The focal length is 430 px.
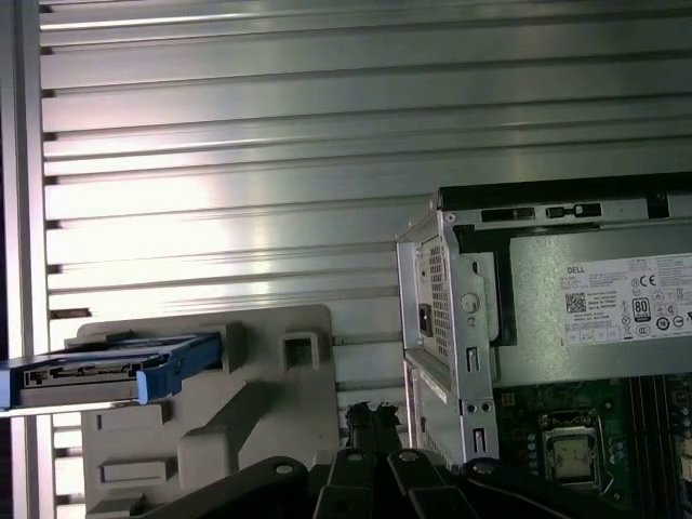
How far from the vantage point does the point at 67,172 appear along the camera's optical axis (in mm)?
378

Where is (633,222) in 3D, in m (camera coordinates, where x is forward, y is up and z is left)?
(0.216, 0.022, -0.146)

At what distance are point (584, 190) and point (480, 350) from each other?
9.5 centimetres

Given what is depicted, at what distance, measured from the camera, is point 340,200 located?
379 millimetres

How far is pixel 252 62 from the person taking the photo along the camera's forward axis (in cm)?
38.5

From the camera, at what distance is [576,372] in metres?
0.22

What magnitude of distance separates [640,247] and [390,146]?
22.0 centimetres

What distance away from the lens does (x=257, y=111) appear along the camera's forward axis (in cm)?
38.3

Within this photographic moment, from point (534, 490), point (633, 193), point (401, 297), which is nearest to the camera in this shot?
point (534, 490)

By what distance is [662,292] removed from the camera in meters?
0.22

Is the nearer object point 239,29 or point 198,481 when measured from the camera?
point 198,481

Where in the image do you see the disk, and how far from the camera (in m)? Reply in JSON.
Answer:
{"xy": [109, 373], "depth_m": 0.218}

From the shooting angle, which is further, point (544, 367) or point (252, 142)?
point (252, 142)

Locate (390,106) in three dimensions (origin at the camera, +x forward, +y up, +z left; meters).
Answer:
(0.384, 0.142, -0.040)

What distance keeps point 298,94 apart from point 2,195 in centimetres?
28.0

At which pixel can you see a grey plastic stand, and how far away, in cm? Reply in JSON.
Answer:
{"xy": [254, 378], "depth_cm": 36.5}

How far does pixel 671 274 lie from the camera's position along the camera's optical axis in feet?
0.72

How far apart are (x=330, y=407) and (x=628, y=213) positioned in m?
0.26

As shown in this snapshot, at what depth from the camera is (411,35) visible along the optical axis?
387mm
